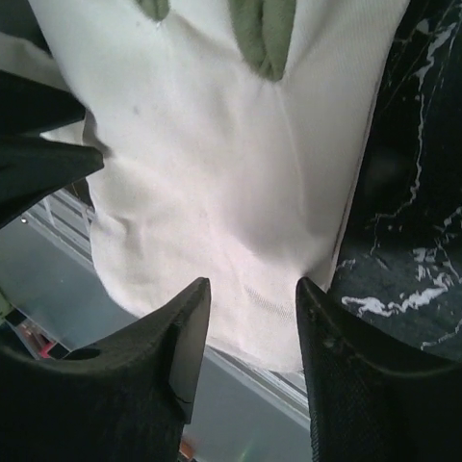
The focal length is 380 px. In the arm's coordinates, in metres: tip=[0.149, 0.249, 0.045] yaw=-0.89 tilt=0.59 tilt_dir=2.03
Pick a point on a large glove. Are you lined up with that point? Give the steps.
Large glove: pixel (230, 108)
Spot straight below the gripper: (270, 264)
Error right in the image ~ -0.017 m
Error up in the image ~ 0.064 m
Image right, in the arm's axes = (cos(yaw), sin(yaw)) = (cos(-0.89), sin(-0.89)) = (0.629, -0.777)
Image up, in the arm's axes = (-sin(yaw), cos(yaw)) = (0.777, 0.629)
Move = error right * image right + error up * image up = -0.017 * (0.629, -0.777) + 0.064 * (0.777, 0.629) = (0.039, 0.053) m
Target = tip + move = (0.149, 0.249) + (0.039, 0.053) = (0.188, 0.302) m
Length of the move = sqrt(0.039**2 + 0.053**2) = 0.066 m
Lined up (within 0.02 m)? 0.066 >= 0.02, so no
